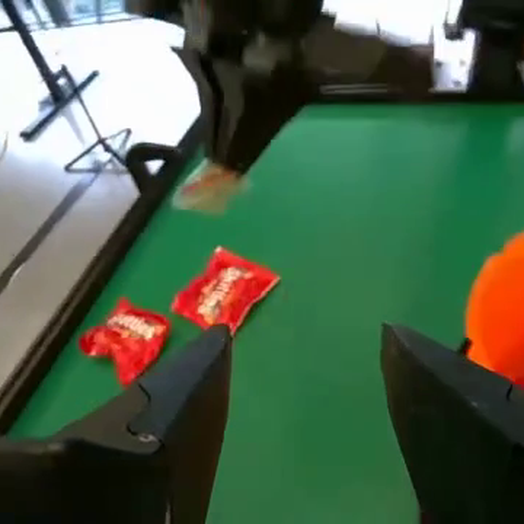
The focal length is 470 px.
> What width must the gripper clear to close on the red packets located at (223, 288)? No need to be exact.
82 millimeters
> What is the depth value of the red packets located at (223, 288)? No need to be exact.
445 millimeters
